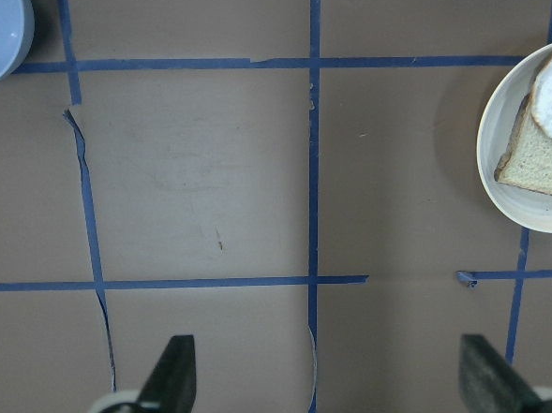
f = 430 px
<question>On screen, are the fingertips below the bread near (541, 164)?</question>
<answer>yes</answer>
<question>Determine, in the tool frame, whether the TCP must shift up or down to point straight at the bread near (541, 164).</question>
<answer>up</answer>
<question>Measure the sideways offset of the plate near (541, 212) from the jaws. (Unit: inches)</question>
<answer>right: 10.1 inches</answer>
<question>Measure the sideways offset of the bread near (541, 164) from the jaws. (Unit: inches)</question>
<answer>right: 9.6 inches</answer>
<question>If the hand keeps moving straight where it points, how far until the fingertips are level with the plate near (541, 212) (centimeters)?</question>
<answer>31.4 centimeters</answer>
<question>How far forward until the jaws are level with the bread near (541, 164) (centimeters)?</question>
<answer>29.8 centimeters</answer>
